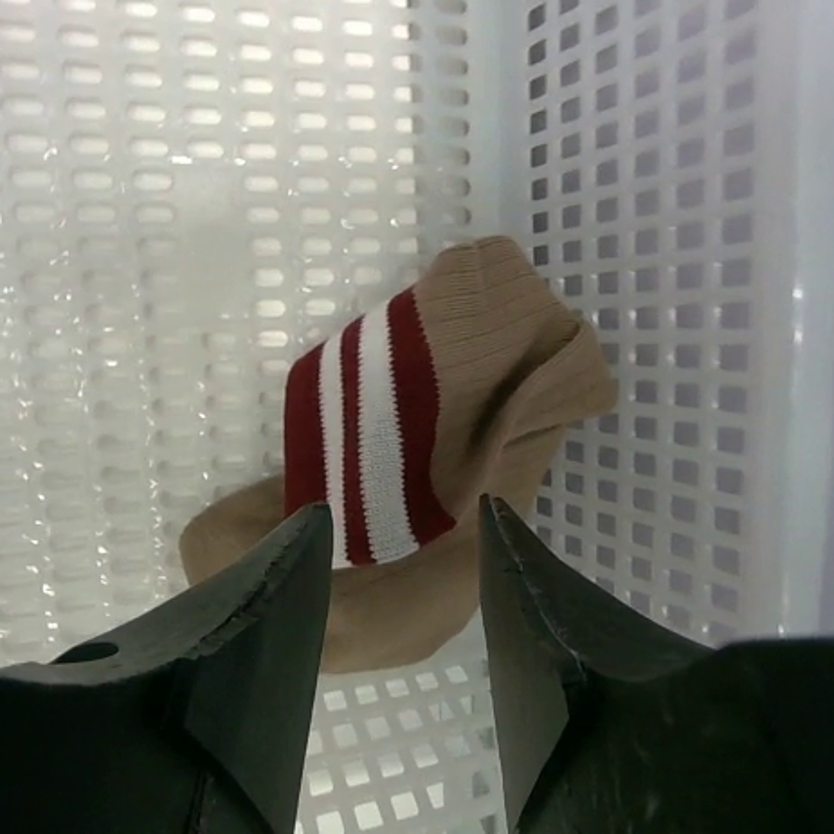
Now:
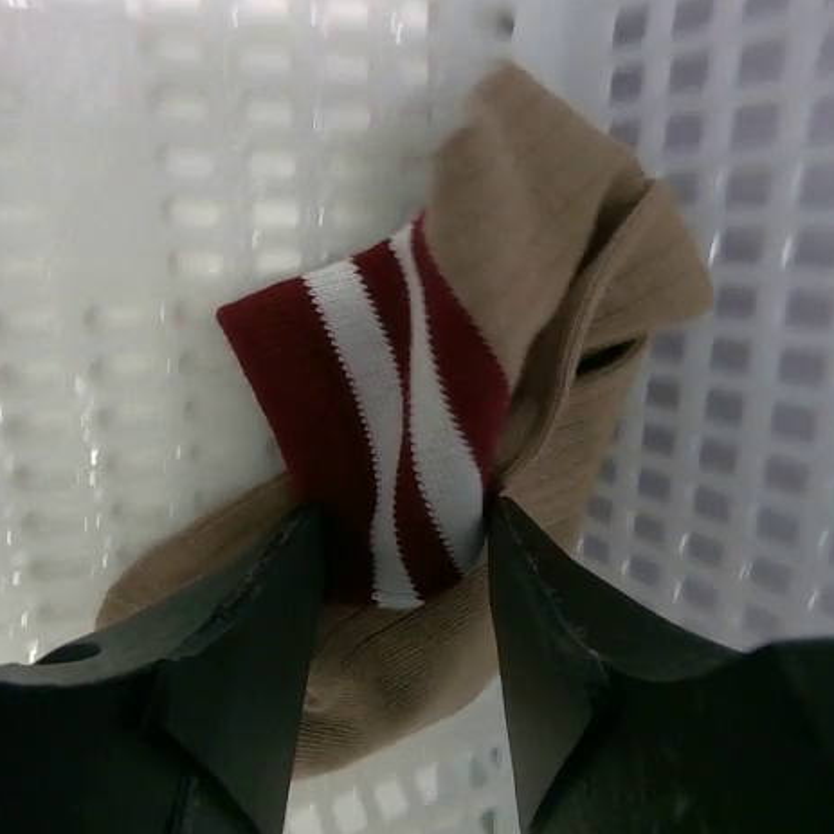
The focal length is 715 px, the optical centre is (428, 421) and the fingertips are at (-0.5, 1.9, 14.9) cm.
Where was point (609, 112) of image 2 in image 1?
[531, 239]
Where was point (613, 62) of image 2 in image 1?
[531, 207]
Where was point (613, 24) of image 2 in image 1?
[529, 188]
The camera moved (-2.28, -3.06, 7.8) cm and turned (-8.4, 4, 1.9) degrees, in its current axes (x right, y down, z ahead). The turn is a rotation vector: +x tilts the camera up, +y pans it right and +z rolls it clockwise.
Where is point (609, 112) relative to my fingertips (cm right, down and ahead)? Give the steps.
Match in image 1: (531, 239)
Lens distortion: small
Corrected for the turn = (531, 239) rotated by (8.4, -4, -1.9) degrees = (476, 121)
Parallax in x = 476 - 609 = -133 px
Pixels from centre = 476 - 428 = 48 px
Depth = (focal length * move right - pixels from centre * move ahead) / parallax = (715 * (-2.28) - 48 * 7.8) / (-133) = (-1630.2 - 374.4) / (-133) = -2004.6 / (-133) = 15.1 cm
Right of the camera = (x - centre x) * depth / focal length = (609 - 428) * 15.1 / 715 = 3.8 cm
Down from the camera = (y - centre y) * depth / focal length = (112 - 421) * 15.1 / 715 = -6.5 cm
Offset = (right, down, depth) - fingertips = (3.8, -6.5, 15.1) - (-0.5, 1.9, 14.9) = (4.3, -8.4, 0.2) cm
Is that point where the fingertips would close? no
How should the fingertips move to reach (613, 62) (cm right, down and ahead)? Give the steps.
Match in image 1: (531, 207)
Lens distortion: small
Corrected for the turn = (531, 207) rotated by (8.4, -4, -1.9) degrees = (476, 86)
Parallax in x = 476 - 613 = -137 px
Pixels from centre = 476 - 428 = 48 px
Depth = (focal length * move right - pixels from centre * move ahead) / parallax = (715 * (-2.28) - 48 * 7.8) / (-137) = (-1630.2 - 374.4) / (-137) = -2004.6 / (-137) = 14.6 cm
Right of the camera = (x - centre x) * depth / focal length = (613 - 428) * 14.6 / 715 = 3.8 cm
Down from the camera = (y - centre y) * depth / focal length = (62 - 421) * 14.6 / 715 = -7.3 cm
Offset = (right, down, depth) - fingertips = (3.8, -7.3, 14.6) - (-0.5, 1.9, 14.9) = (4.3, -9.2, -0.3) cm
Is that point where the fingertips would close? no
